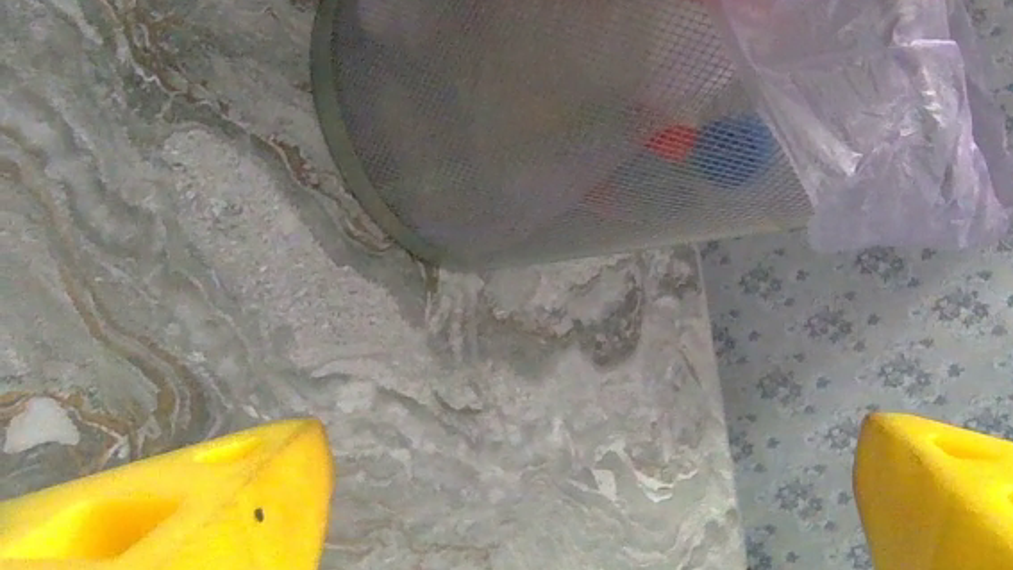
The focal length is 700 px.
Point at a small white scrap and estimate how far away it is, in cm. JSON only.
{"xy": [41, 424], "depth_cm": 23.9}
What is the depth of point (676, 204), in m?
0.321
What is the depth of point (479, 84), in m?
0.326
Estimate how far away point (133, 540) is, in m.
0.072
